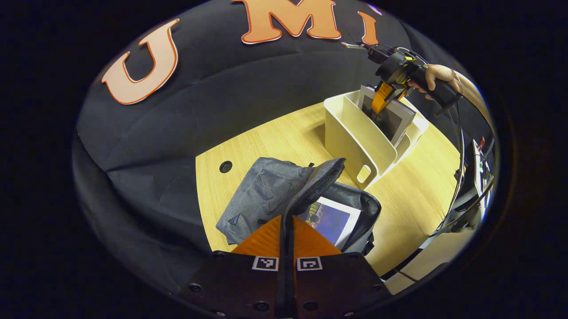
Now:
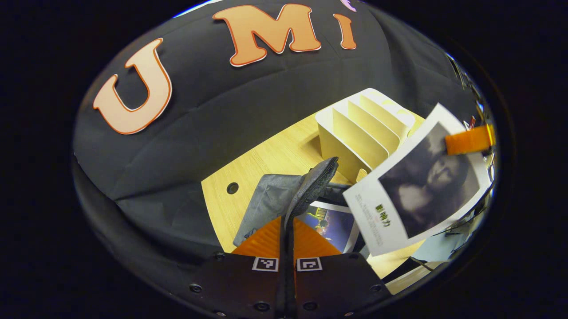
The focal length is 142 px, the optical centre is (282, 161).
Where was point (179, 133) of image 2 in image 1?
[179, 105]
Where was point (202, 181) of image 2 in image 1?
[197, 157]
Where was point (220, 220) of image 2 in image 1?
[207, 199]
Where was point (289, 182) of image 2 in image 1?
[287, 171]
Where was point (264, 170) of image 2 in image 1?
[261, 152]
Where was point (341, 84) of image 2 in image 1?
[356, 77]
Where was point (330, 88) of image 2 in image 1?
[344, 79]
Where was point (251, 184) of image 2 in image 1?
[245, 165]
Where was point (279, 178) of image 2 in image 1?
[276, 164]
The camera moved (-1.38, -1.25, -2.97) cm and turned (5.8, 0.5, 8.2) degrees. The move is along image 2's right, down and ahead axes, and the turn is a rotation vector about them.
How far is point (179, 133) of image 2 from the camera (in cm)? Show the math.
In image 1: (179, 105)
Lens distortion: too large to triangulate
Depth ≈ 37.5 cm
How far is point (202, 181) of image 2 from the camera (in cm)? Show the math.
In image 1: (197, 157)
Lens distortion: too large to triangulate
Depth ≈ 60.8 cm
